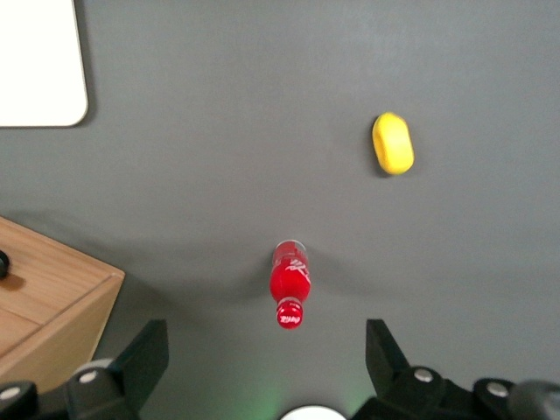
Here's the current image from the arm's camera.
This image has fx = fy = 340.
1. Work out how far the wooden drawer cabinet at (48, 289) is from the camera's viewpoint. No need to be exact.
The camera is 42 cm from the wooden drawer cabinet at (48, 289).
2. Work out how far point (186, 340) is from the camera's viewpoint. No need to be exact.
The camera is 56 cm from point (186, 340).
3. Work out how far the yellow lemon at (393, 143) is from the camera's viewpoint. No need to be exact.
The camera is 45 cm from the yellow lemon at (393, 143).
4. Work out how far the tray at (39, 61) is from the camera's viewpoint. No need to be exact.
The camera is 46 cm from the tray at (39, 61).
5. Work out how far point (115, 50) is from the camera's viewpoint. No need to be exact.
The camera is 46 cm from point (115, 50).
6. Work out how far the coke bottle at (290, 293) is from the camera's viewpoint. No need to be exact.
The camera is 40 cm from the coke bottle at (290, 293).
